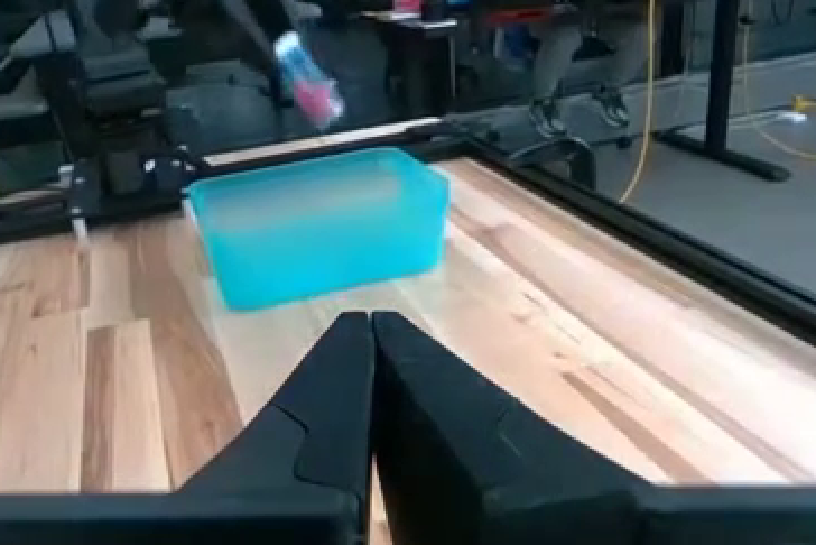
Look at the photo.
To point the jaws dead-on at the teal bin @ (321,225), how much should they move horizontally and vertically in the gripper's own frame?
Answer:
0.2 cm to the left and 12.8 cm down.
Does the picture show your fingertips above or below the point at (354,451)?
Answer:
Above.
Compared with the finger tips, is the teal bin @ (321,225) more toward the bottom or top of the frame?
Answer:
Top.
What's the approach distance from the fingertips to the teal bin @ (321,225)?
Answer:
37.5 cm.
